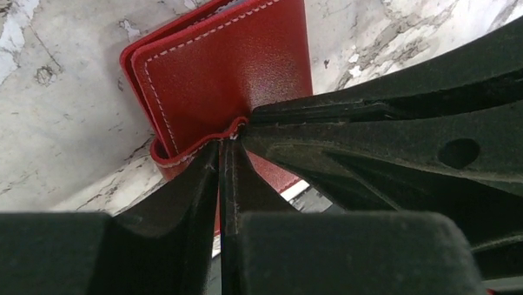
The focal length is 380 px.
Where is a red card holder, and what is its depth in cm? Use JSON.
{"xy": [221, 64], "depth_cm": 13.5}
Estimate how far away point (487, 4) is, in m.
0.306
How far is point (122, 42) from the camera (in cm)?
12.6
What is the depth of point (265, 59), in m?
0.146
